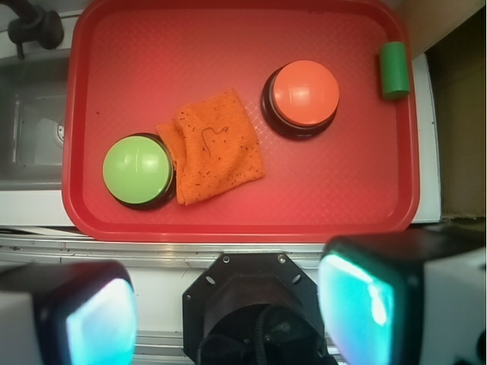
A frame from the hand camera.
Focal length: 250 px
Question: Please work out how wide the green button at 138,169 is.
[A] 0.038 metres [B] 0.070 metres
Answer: [B]

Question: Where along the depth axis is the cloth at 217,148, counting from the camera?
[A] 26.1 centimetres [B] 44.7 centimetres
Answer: [A]

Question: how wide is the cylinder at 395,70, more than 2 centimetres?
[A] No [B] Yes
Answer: [B]

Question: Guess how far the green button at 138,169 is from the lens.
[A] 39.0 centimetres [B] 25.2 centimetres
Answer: [B]

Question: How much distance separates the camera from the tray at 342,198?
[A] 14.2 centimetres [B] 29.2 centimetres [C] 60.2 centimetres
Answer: [B]

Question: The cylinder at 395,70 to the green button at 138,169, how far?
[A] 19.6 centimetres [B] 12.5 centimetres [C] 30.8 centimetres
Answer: [C]

